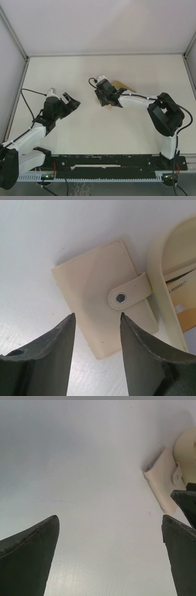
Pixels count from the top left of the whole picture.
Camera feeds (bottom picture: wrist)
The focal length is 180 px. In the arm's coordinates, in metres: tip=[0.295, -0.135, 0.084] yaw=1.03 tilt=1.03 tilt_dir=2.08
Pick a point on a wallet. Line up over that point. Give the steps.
Wallet: pixel (160, 479)
Spot straight below the gripper: (69, 511)
Offset right in the image ≈ 0.163 m
Offset up in the image ≈ 0.044 m
Image right, in the arm's axes = (cos(yaw), sin(yaw)) = (cos(1.03), sin(1.03)) = (0.515, 0.857)
Image up, in the arm's axes = (-sin(yaw), cos(yaw)) = (-0.857, 0.515)
Move = offset right × image right + offset up × image up = 0.163 × (0.515, 0.857) + 0.044 × (-0.857, 0.515) = (0.046, 0.162) m
Goal = tip + move = (0.295, -0.135) + (0.046, 0.162) = (0.341, 0.027) m
Length of the move = √(0.046² + 0.162²) = 0.168 m
Lined up before moving (within 0.02 m)? 0.168 ≥ 0.02, so no
